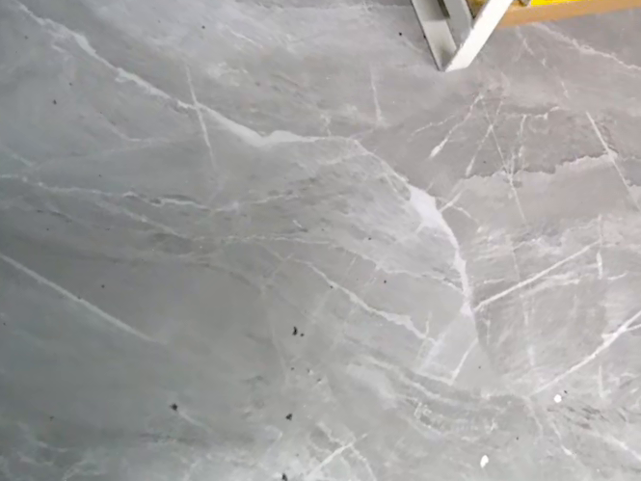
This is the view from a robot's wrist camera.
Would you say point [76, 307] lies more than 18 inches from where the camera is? no
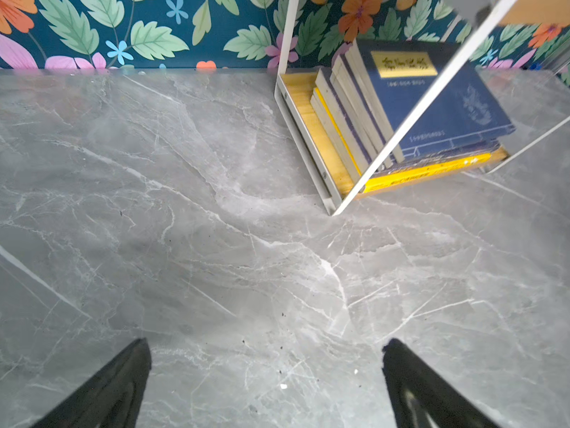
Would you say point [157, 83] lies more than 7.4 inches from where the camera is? yes
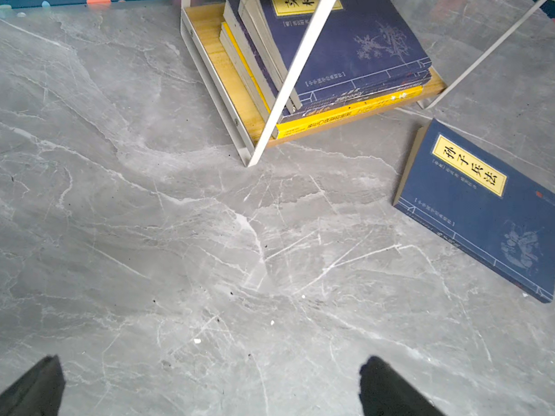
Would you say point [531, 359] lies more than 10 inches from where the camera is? yes
